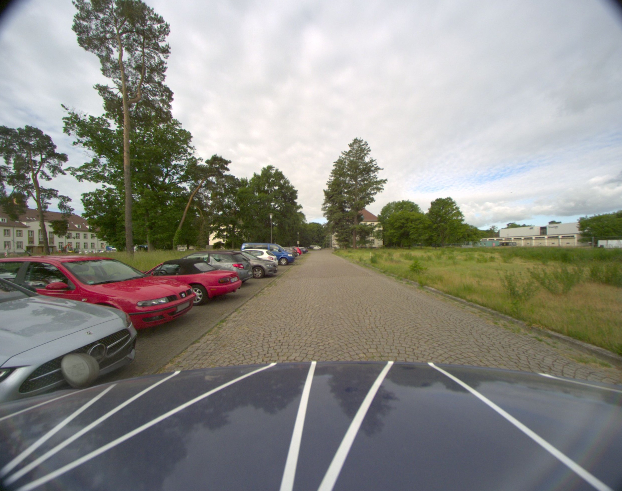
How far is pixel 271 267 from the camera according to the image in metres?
12.0

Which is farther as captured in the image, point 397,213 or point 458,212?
point 397,213

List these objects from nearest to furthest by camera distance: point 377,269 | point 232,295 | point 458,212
point 232,295, point 377,269, point 458,212

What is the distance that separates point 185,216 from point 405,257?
38778mm

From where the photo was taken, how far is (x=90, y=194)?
56.6m

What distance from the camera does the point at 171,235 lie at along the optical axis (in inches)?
1863

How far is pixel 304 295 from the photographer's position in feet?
25.5

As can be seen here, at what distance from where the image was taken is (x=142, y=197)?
3843 centimetres

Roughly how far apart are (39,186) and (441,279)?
58.6 m

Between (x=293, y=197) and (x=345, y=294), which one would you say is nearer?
(x=345, y=294)

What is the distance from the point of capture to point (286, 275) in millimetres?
14104

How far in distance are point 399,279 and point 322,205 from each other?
5569 cm

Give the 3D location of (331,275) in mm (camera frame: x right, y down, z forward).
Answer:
(1120, 1689, 12468)

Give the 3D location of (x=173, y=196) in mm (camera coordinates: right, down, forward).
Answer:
(-26039, -9316, 43779)

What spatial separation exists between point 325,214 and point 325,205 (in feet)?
9.89

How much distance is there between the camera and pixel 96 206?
195 feet

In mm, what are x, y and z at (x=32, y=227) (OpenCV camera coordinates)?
(-93336, -5988, 77912)

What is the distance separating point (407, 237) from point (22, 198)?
78.7 meters

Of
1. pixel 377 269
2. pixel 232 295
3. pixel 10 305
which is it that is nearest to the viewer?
pixel 10 305

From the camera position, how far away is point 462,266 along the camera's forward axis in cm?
1530

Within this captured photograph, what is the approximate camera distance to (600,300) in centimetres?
612

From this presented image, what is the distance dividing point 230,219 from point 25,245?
7896 cm

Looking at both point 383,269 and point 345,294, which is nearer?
point 345,294
